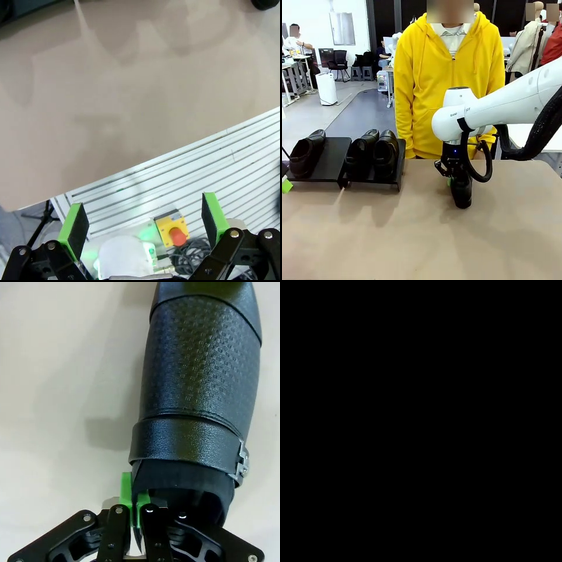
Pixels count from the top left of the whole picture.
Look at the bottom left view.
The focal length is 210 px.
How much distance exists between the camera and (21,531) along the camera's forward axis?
25.9 cm

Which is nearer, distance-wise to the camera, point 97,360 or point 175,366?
point 175,366

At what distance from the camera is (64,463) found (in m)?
0.209

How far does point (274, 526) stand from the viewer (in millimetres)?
270

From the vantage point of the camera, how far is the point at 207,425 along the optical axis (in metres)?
0.098

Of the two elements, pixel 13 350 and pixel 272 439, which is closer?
pixel 13 350

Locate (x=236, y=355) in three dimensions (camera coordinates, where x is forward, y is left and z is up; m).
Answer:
(0.112, -0.057, 0.039)

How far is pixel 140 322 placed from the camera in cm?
15.8

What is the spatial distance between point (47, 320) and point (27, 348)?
0.031 metres

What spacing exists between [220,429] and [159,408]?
1.29 inches

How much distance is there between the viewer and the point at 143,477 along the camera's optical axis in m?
0.107

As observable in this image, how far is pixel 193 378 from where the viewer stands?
0.340 ft

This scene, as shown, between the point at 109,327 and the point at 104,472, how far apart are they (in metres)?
0.141

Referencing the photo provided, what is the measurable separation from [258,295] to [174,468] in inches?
6.80

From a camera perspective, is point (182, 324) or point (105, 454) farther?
point (105, 454)

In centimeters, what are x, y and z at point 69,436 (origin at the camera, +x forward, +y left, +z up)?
(19.6, 6.8, -1.4)

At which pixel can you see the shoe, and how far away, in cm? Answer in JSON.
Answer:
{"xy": [201, 387], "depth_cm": 10.2}

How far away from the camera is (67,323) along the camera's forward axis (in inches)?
6.13
